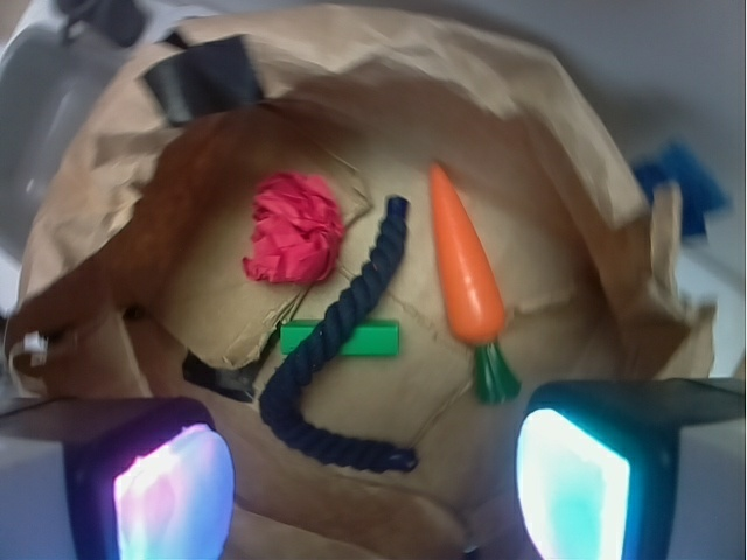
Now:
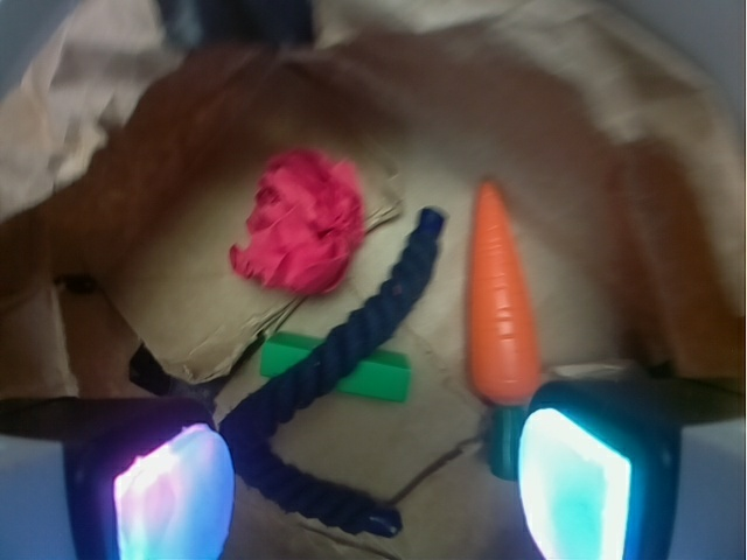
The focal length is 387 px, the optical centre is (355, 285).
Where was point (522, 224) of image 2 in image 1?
[472, 194]
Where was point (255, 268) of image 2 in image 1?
[261, 272]
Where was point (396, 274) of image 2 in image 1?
[372, 255]
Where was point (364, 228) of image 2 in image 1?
[343, 223]
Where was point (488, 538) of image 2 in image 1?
[498, 463]
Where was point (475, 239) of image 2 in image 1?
[434, 214]
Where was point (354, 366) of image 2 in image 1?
[351, 332]
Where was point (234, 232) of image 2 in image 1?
[243, 248]
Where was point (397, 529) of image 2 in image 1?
[414, 463]
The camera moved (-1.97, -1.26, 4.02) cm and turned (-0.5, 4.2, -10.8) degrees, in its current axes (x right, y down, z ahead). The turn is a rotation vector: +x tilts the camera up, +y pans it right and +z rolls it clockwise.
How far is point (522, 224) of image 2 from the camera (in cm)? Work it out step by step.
Match in image 1: (472, 194)
Lens distortion: small
With the camera's turn undone = (472, 194) rotated by (0.5, -4.2, 10.8) degrees = (457, 213)
Parallax in x = 457 − 522 = -65 px
Pixels from centre = 457 − 355 = 102 px
Depth = (focal length × move right − pixels from centre × move ahead) ÷ parallax = (387 × (-1.97) − 102 × 4.02) ÷ (-65) = (-762.39 − 410.04) ÷ (-65) = -1172.43 ÷ (-65) = 18.0 cm
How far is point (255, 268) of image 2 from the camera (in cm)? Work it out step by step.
Match in image 1: (261, 272)
Lens distortion: small
With the camera's turn undone = (261, 272) rotated by (0.5, -4.2, 10.8) degrees = (235, 248)
Parallax in x = 235 − 255 = -20 px
Pixels from centre = 235 − 355 = -120 px
Depth = (focal length × move right − pixels from centre × move ahead) ÷ parallax = (387 × (-1.97) − (-120) × 4.02) ÷ (-20) = (-762.39 − (-482.4)) ÷ (-20) = -279.99 ÷ (-20) = 14.0 cm
